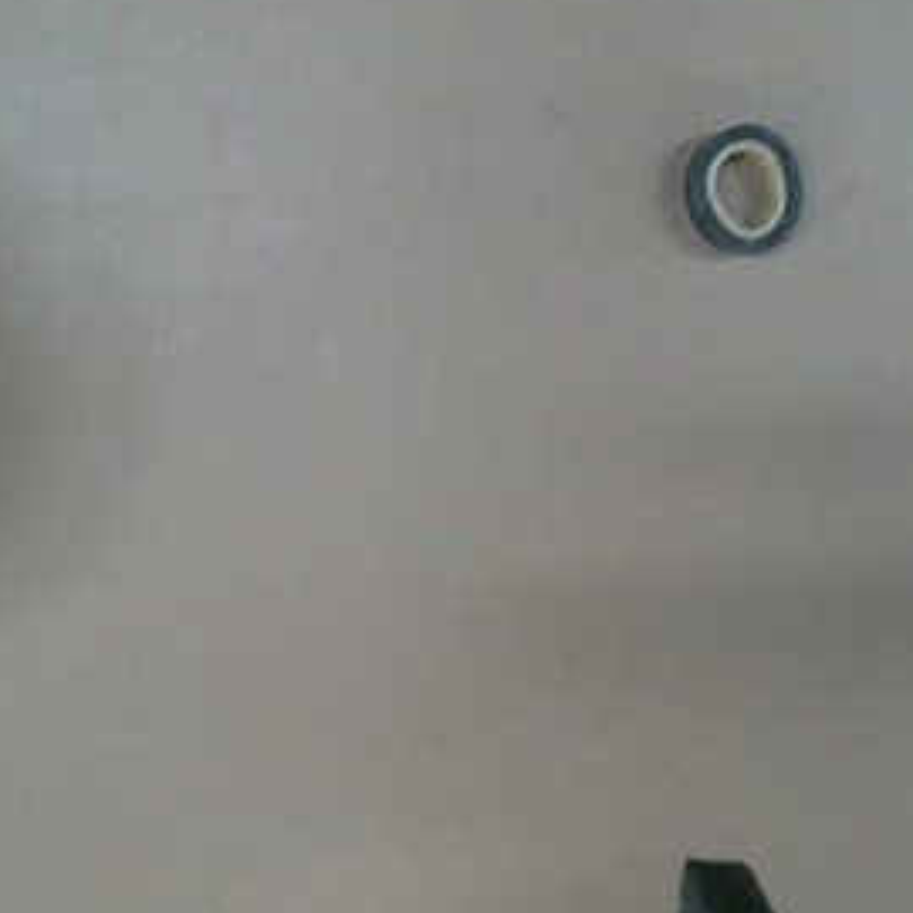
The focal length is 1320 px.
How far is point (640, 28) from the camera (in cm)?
58.2
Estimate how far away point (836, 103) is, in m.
0.583
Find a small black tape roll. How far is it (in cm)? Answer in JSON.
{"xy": [752, 150], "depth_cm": 58.2}
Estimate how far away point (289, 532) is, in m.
0.620
